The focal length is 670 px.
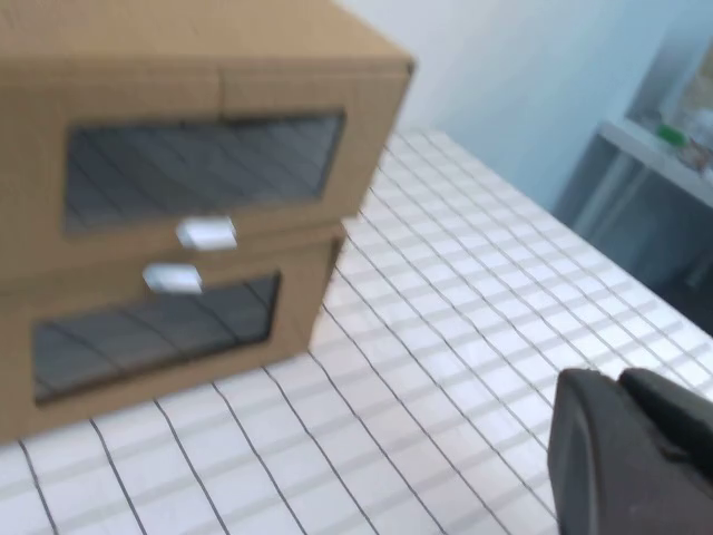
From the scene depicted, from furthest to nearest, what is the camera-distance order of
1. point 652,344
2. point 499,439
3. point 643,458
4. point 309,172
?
point 652,344 > point 499,439 > point 309,172 > point 643,458

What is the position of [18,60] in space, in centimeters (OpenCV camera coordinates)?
(-13.7, -8.9, 28.2)

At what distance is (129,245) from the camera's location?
38.3 centimetres

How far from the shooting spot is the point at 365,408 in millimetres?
563

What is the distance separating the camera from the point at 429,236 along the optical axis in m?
0.800

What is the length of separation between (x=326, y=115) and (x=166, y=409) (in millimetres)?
254

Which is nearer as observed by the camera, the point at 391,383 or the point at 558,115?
the point at 391,383

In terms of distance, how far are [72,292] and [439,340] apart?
0.370 meters

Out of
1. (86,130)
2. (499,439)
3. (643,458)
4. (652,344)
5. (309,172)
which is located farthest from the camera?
(652,344)

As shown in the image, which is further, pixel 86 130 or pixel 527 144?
pixel 527 144

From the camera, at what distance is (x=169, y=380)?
0.500 metres

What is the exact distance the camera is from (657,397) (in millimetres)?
101

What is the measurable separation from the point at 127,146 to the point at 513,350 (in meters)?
0.460

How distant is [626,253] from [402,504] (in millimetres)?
1549

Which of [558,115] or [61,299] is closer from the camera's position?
[61,299]

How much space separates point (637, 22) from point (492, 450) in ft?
3.111

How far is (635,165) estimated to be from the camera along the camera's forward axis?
1387 mm

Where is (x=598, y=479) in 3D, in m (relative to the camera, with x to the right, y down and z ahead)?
(0.029, 0.024, 0.080)

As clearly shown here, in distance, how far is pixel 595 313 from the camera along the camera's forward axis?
774 millimetres

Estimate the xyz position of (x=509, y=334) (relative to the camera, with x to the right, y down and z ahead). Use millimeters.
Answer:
(165, 61, 698)

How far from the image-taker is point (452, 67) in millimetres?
1004

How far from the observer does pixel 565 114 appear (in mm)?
1260

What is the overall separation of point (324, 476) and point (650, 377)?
0.418 m
